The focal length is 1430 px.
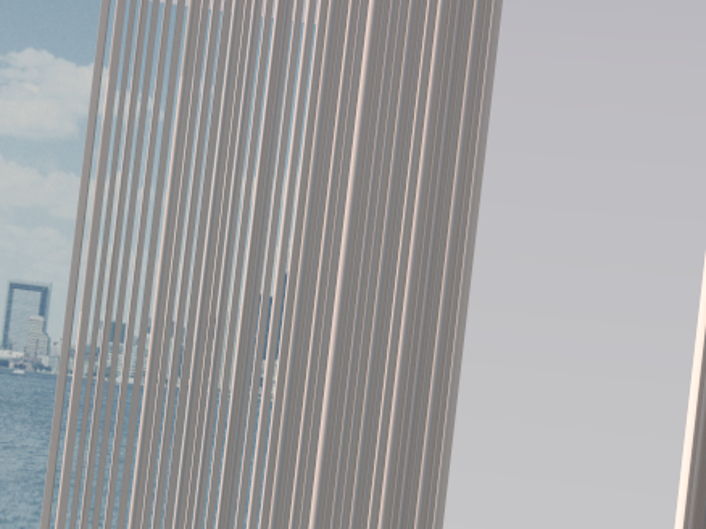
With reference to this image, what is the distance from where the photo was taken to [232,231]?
314 centimetres

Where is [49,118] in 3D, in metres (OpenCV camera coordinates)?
(-6.89, -3.30, 32.42)

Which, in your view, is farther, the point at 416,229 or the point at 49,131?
the point at 49,131

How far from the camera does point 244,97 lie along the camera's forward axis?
3.20 metres

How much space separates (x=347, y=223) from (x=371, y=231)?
0.06 m

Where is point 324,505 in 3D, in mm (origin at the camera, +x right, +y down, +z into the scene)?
(-65, 559, 3286)

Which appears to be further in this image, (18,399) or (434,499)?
(18,399)

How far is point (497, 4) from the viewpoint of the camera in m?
3.65

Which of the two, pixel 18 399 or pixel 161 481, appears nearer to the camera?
pixel 161 481

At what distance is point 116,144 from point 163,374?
493 millimetres

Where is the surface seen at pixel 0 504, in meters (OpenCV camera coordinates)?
(-7.95, 5.38, 31.54)

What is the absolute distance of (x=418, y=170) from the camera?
3.47 m

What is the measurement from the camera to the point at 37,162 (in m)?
32.3

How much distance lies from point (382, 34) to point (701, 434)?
1.58 m

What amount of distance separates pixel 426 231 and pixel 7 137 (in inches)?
1180

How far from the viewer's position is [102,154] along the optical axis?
116 inches

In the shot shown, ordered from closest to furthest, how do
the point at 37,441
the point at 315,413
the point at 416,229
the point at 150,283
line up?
the point at 150,283
the point at 315,413
the point at 416,229
the point at 37,441

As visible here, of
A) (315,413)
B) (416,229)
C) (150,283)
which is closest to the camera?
(150,283)

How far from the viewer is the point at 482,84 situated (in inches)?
142

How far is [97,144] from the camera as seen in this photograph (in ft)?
107

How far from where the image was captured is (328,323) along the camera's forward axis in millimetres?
3304

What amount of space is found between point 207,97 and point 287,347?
584 millimetres

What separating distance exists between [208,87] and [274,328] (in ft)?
1.80
